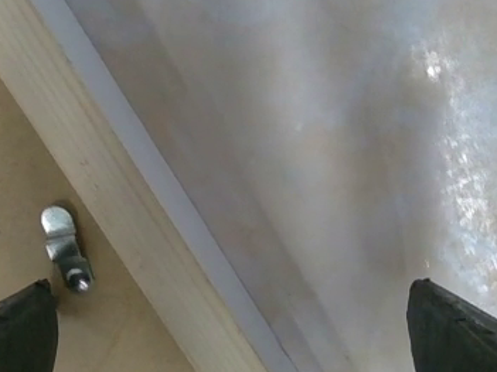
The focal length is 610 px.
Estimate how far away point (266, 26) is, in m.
0.140
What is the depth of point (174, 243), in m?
0.137
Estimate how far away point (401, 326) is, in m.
0.159
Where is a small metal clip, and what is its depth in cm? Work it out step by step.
Location: (61, 246)
Edge pixels: (49, 208), (81, 293)
Size in pixels = sqrt((81 - 49)^2 + (293 - 208)^2) = 91 px
Physical size ≈ 2.3 cm
Distance from the camera = focal length * physical size / size in pixels = 610 * 2.3 / 91 = 15.4 cm
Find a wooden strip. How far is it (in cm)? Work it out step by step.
Location: (224, 345)
Edge pixels: (96, 219), (168, 171)
Size in pixels = sqrt((168 - 96)^2 + (219 - 171)^2) = 87 px
Physical size ≈ 1.9 cm
Distance from the camera = focal length * physical size / size in pixels = 610 * 1.9 / 87 = 13.3 cm
